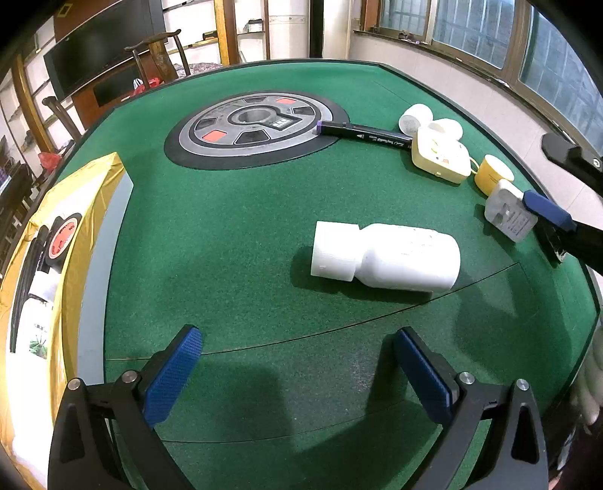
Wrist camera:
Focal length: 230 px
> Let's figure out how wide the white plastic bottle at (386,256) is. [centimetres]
3.3
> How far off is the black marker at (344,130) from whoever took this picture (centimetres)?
21.0
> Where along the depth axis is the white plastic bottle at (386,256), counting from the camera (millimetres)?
106
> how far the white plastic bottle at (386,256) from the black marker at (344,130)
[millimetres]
169
